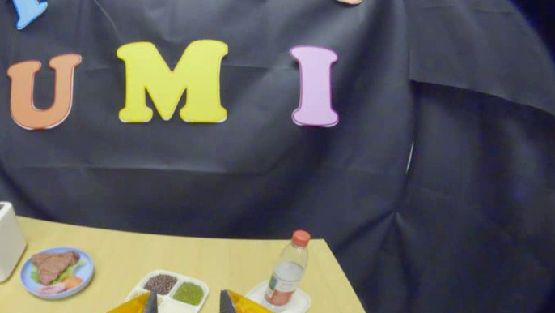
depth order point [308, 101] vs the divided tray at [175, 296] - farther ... point [308, 101]
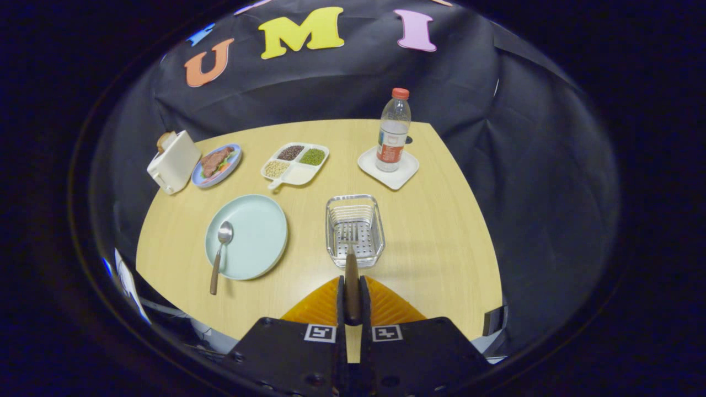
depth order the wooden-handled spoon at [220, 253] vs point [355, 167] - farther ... point [355, 167]
